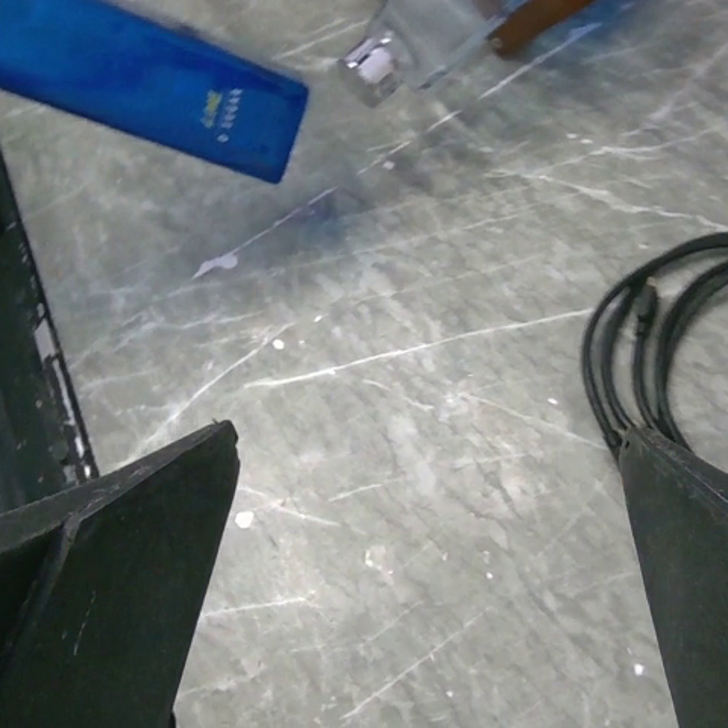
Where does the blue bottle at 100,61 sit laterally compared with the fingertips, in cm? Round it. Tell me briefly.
Just about 17 centimeters left.
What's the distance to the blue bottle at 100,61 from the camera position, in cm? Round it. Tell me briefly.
Somewhere near 33 centimeters.
